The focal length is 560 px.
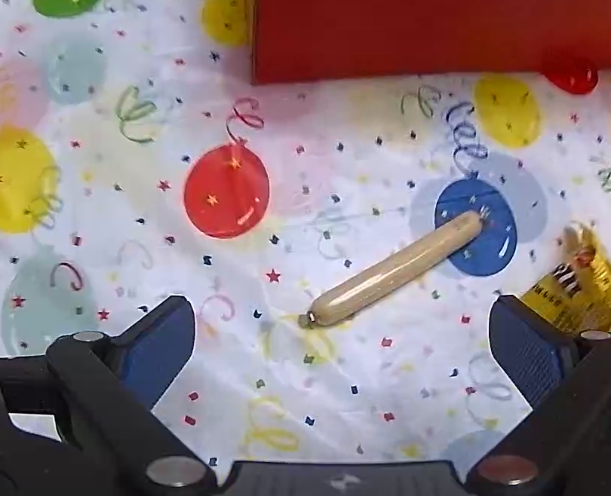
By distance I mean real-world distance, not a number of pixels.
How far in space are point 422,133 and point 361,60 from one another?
0.141 ft

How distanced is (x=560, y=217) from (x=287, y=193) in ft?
0.414

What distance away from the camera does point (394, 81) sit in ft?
0.844

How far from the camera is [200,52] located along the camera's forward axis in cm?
25.3

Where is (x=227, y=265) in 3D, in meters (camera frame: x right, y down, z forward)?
(-0.031, 0.007, 0.222)

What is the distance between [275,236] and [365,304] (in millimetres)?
45

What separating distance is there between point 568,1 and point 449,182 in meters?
0.098

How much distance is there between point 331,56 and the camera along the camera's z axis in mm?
236

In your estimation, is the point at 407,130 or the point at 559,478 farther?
the point at 407,130

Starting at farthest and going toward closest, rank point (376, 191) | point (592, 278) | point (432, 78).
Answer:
point (432, 78) > point (376, 191) > point (592, 278)

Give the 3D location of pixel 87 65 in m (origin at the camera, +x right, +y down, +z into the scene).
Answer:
(-0.105, -0.084, 0.245)

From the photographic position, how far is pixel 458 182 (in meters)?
0.243

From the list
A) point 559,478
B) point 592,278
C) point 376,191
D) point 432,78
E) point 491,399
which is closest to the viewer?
point 559,478

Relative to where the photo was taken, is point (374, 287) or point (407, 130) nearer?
point (374, 287)

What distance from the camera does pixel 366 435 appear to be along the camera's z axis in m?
0.204

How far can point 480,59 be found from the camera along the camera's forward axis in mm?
252

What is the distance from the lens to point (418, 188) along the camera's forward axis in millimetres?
241

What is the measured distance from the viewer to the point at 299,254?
0.741 feet

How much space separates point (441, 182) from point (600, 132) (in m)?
0.099

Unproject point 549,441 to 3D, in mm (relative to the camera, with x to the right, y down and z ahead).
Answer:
(32, 27, 68)

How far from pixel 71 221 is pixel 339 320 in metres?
0.116

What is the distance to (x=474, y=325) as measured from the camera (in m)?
0.222
